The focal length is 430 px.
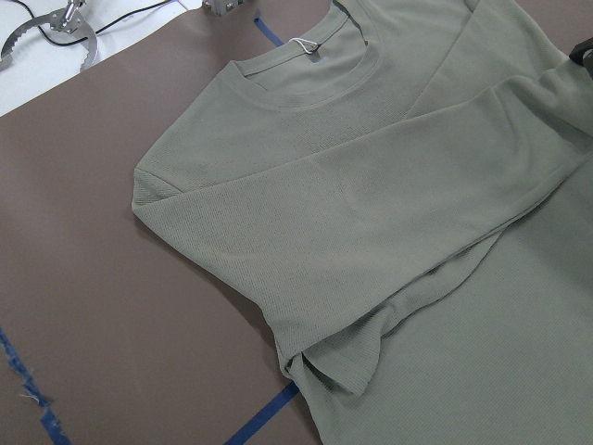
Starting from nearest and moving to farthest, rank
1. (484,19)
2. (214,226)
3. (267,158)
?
(214,226) < (267,158) < (484,19)

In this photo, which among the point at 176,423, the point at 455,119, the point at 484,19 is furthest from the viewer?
the point at 484,19

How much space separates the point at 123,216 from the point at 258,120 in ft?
0.551

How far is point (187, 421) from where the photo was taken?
1.105 ft

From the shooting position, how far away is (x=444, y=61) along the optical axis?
1.666ft

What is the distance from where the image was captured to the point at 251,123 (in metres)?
0.458

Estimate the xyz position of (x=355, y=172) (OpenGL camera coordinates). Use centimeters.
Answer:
(5.9, 5.3, -43.8)

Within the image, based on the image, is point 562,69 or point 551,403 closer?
point 551,403

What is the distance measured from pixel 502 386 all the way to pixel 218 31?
47.5 cm

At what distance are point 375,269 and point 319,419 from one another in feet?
0.451

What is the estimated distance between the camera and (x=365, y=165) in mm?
442

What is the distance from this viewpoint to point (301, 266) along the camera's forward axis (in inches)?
15.49

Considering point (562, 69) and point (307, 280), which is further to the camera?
point (562, 69)

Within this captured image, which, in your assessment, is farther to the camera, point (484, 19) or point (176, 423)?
point (484, 19)

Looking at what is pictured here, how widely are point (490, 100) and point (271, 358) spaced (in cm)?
37.1

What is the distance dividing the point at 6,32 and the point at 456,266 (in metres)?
0.703

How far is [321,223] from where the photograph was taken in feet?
1.355

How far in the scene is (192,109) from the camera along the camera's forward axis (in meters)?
0.462

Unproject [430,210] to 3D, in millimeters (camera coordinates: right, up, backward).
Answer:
(131, 14, -424)

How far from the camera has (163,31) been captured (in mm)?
506

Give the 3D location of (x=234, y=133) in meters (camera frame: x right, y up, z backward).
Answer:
(-0.065, 0.095, -0.451)

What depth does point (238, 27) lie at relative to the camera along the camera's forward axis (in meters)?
0.515

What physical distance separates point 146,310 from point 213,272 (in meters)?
0.065
